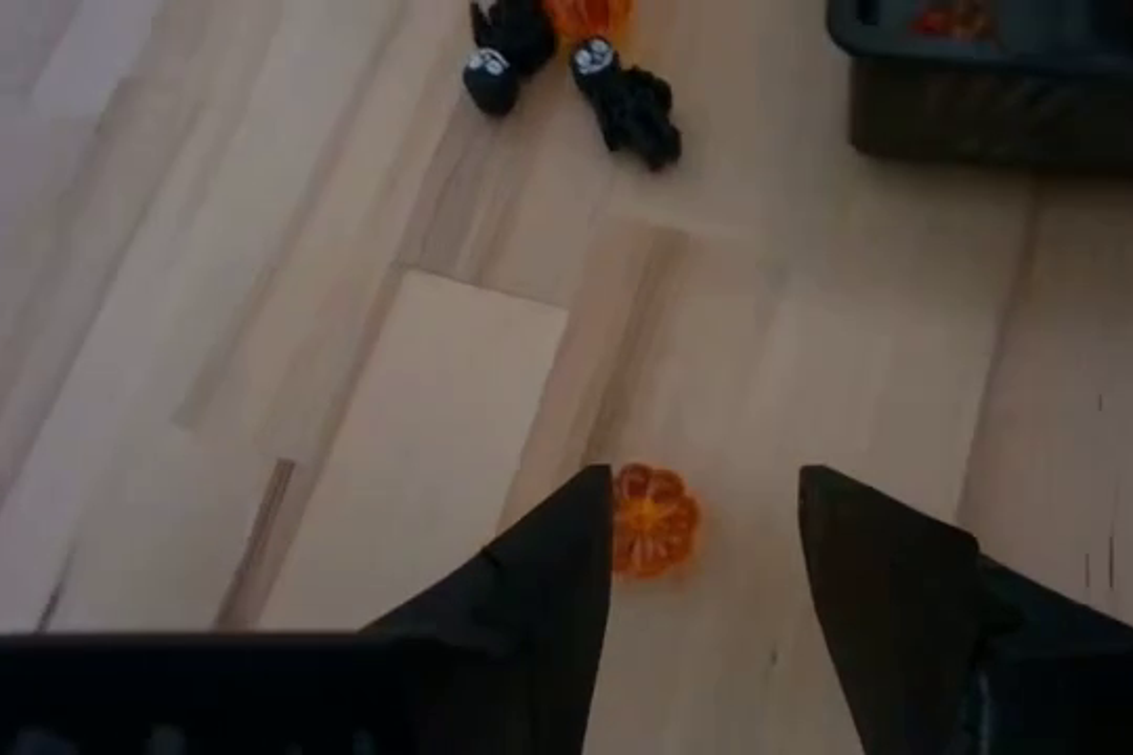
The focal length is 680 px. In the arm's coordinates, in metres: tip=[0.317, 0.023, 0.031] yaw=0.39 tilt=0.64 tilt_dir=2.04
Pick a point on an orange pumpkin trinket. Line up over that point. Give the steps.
Orange pumpkin trinket: at (651, 521)
Spot straight below the gripper: (718, 523)
Offset right in the picture ≈ -0.014 m
Offset up in the picture ≈ 0.000 m
Picture right, in the arm's axes = (cos(yaw), sin(yaw)) = (cos(0.39), sin(0.39)) = (0.925, 0.380)
Picture up, in the arm's axes = (-sin(yaw), cos(yaw)) = (-0.380, 0.925)
Move = offset right · picture right + offset up · picture up = -0.014 · (0.925, 0.380) + 0.000 · (-0.380, 0.925) = (-0.013, -0.005) m
New position = tip + move = (0.317, 0.023) + (-0.013, -0.005) = (0.304, 0.018) m
Distance to move = √((-0.013)² + (-0.005)²) = 0.014 m
Lined up already (within 0.02 m)? 0.014 < 0.02, so yes
